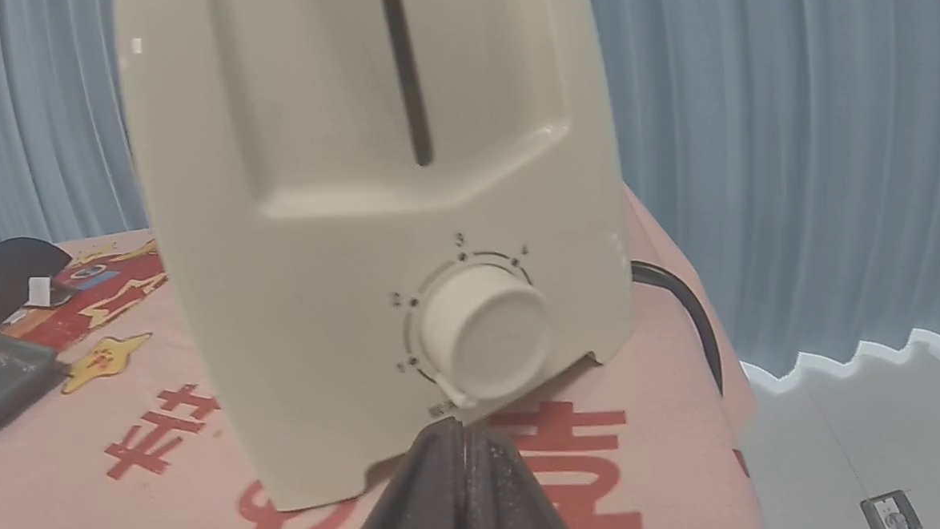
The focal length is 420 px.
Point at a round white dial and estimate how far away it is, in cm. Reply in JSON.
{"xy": [482, 319], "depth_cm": 8.4}
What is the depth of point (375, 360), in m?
0.088
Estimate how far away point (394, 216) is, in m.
0.084
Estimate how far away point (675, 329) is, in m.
0.141
